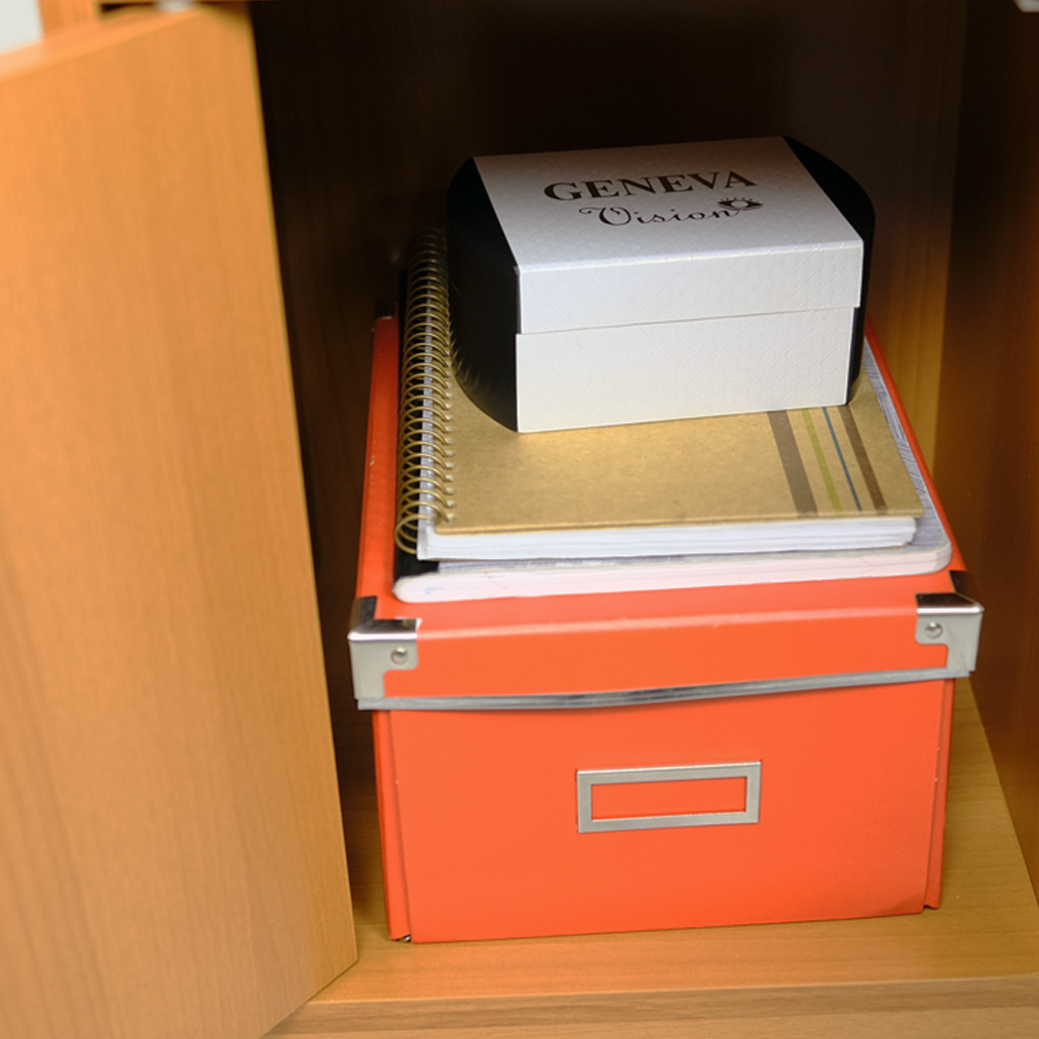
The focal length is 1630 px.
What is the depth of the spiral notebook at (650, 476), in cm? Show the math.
Edge pixels: (394, 525), (945, 529)
True size ≈ 22.6 cm
Size in pixels = √((945 − 394)² + (529 − 525)²) = 551 px
Distance from the camera = focal length × true size ÷ size in pixels = 1630 × 22.6 ÷ 551 = 66.9 cm
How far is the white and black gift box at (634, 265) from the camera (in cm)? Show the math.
Edge pixels: (451, 294), (869, 267)
True size ≈ 18.2 cm
Size in pixels = √((869 − 451)² + (294 − 267)²) = 419 px
Distance from the camera = focal length × true size ÷ size in pixels = 1630 × 18.2 ÷ 419 = 70.8 cm
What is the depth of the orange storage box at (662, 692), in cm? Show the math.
Edge pixels: (348, 636), (976, 636)
True size ≈ 26.8 cm
Size in pixels = 976 − 348 = 628 px
Distance from the camera = focal length × true size ÷ size in pixels = 1630 × 26.8 ÷ 628 = 69.6 cm
